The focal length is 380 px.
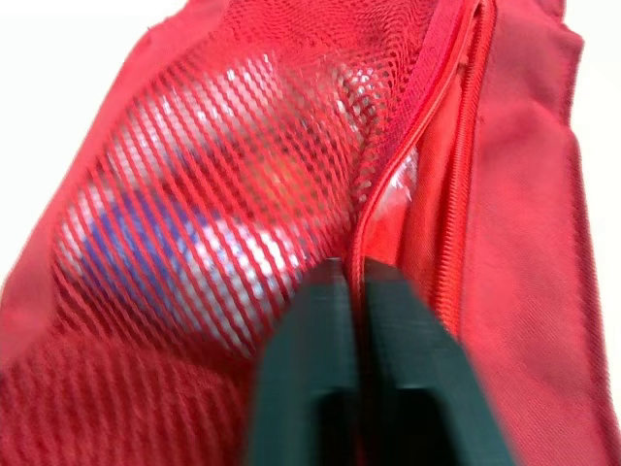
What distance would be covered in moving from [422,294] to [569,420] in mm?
45

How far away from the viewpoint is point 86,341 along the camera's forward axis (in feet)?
0.299

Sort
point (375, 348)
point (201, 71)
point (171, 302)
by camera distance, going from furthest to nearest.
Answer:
point (201, 71)
point (171, 302)
point (375, 348)

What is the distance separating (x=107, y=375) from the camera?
0.086 m

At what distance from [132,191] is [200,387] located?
0.186 ft

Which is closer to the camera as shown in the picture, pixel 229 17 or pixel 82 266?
pixel 82 266

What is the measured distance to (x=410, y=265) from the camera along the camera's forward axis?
98 mm

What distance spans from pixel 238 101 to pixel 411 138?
5.5cm

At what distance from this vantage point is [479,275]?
0.105 metres

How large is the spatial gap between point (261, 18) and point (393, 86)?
0.217 ft

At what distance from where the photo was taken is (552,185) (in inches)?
4.86

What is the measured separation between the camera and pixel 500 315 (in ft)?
0.332

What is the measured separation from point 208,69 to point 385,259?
87 millimetres

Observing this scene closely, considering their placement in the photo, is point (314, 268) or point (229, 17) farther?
point (229, 17)

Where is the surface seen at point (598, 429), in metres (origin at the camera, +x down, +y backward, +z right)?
(0.046, -0.088, 0.067)

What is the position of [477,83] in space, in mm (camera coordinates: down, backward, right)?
(-51, -130, 57)

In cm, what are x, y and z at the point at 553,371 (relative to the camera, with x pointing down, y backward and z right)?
(3.5, -9.5, 6.1)

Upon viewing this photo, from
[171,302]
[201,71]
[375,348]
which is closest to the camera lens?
[375,348]

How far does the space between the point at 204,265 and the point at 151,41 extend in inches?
4.67

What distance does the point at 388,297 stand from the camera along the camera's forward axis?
0.071 metres

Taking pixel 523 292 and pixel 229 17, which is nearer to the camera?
pixel 523 292

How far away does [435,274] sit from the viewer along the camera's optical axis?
0.095 m

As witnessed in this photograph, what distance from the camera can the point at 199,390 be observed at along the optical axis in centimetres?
8.5
